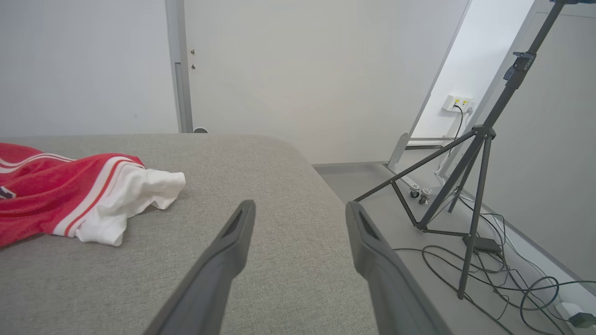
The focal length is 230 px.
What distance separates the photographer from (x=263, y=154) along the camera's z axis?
1.469ft

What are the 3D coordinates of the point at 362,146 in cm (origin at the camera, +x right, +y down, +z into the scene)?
(30.4, -10.1, 107.7)

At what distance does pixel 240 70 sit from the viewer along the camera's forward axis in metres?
0.684

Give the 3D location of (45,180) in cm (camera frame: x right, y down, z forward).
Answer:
(-23.9, 1.2, 20.9)

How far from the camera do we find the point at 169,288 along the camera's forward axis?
0.205 meters

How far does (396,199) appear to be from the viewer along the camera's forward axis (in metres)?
1.105

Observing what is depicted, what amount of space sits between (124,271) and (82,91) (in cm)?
54.1

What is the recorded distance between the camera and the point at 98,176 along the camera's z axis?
0.229 m

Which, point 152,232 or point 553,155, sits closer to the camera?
point 152,232

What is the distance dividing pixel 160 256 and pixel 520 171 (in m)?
1.122

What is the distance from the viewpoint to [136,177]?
0.236 metres

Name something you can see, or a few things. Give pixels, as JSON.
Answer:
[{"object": "tripod", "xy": [470, 181]}]

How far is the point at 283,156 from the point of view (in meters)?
0.462

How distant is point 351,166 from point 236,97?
0.721 m

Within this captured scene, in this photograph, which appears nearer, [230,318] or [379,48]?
[230,318]

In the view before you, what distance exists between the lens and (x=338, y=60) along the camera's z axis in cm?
77.4

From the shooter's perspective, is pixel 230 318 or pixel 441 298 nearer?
pixel 230 318

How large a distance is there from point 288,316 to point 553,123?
1.028 m
